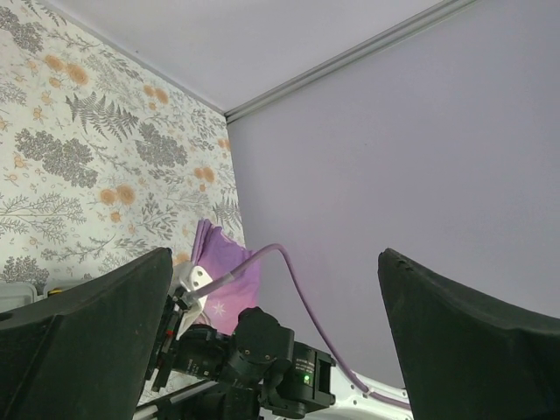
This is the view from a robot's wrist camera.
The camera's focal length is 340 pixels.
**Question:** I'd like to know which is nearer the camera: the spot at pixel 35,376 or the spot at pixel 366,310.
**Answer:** I'd say the spot at pixel 35,376.

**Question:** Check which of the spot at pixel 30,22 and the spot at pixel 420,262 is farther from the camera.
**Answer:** The spot at pixel 420,262, I'd say.

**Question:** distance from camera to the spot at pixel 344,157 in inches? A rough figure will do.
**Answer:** It's about 35 inches away.

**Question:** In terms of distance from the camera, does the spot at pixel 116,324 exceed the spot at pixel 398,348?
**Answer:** No

